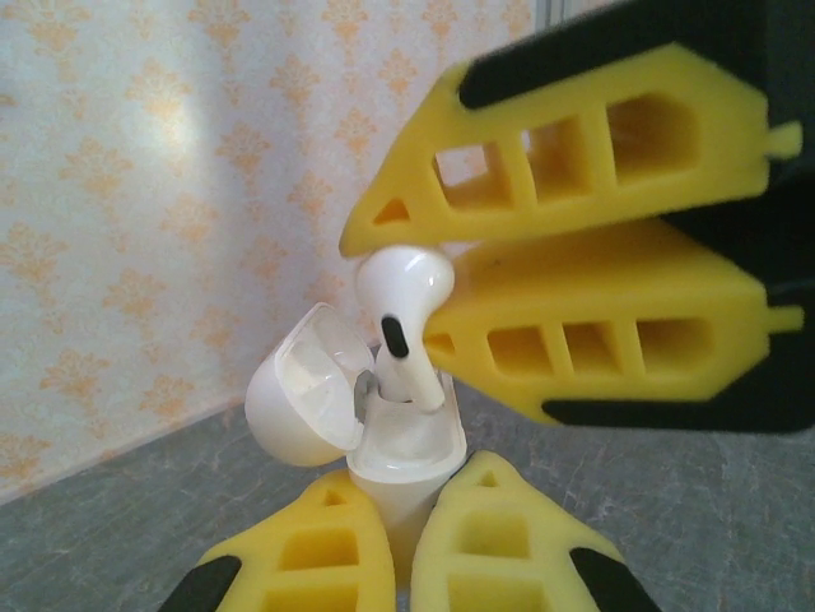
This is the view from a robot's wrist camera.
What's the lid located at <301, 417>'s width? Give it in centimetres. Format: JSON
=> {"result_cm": 2.1}
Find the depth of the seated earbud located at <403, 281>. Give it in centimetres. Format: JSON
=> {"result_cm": 8.0}
